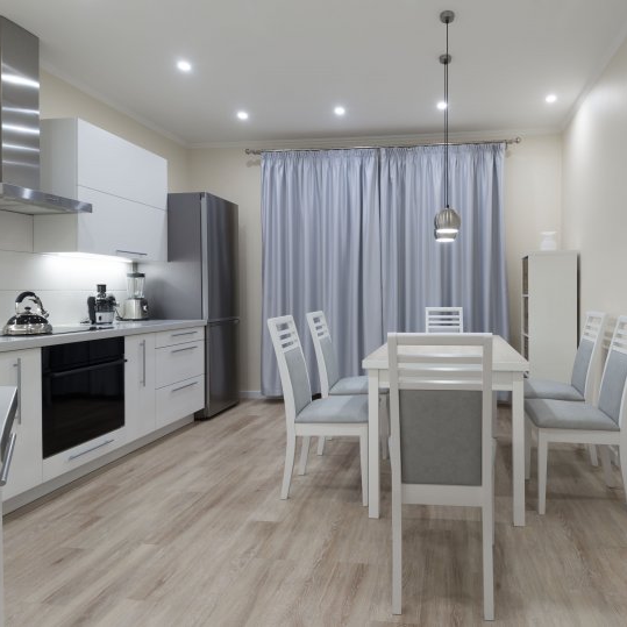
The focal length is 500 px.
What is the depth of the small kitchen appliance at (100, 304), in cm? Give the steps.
Edges: (102, 283), (102, 325)
Actual span ≈ 33.5 cm
Span in pixels = 325 - 283 = 42 px
Distance from the camera = focal length × actual span / span in pixels = 500 × 33.5 / 42 = 398.8 cm
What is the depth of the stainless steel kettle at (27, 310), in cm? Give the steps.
Edges: (3, 328), (52, 328)
Actual span ≈ 30.8 cm
Span in pixels = 52 - 3 = 49 px
Distance from the camera = focal length × actual span / span in pixels = 500 × 30.8 / 49 = 314.3 cm
